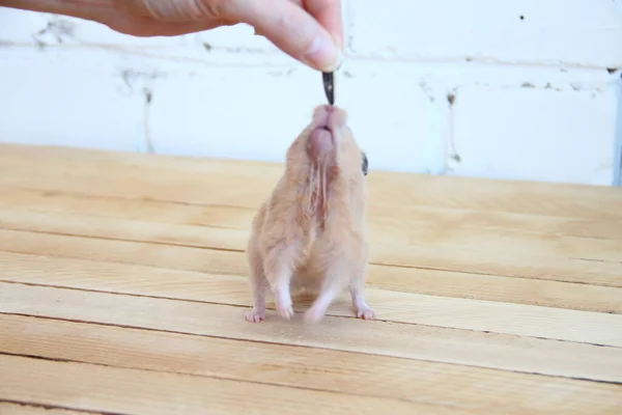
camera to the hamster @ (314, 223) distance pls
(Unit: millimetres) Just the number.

540

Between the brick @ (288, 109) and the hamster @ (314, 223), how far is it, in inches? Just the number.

13.5

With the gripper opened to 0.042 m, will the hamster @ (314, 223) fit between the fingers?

No.

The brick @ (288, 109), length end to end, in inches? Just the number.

9.3

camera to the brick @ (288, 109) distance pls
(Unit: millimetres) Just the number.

871

